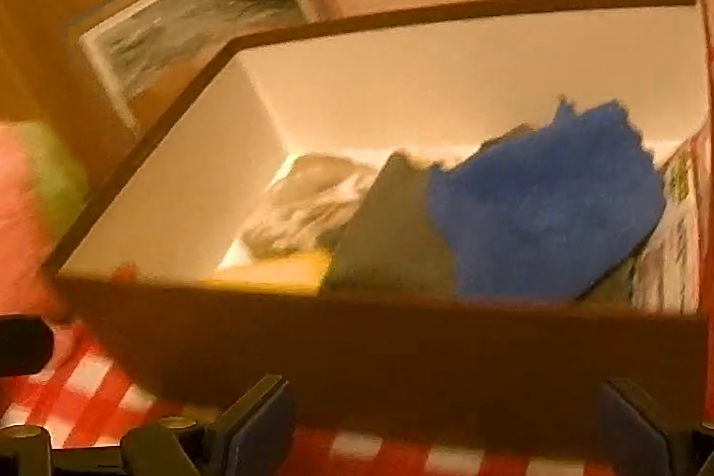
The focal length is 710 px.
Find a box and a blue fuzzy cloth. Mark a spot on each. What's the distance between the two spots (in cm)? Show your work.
Box: at (419, 78), depth ≈ 48.1 cm
Blue fuzzy cloth: at (539, 214), depth ≈ 34.5 cm
Difference across the image ≈ 11.5 cm
Depth difference = 48.1 - 34.5 = 13.6 cm
Distance = sqrt(difference across the image^2 + depth difference^2) = sqrt(11.5^2 + 13.6^2) = 17.8 cm
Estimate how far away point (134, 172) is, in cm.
41.5
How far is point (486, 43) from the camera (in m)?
0.447
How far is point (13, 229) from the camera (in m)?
0.423
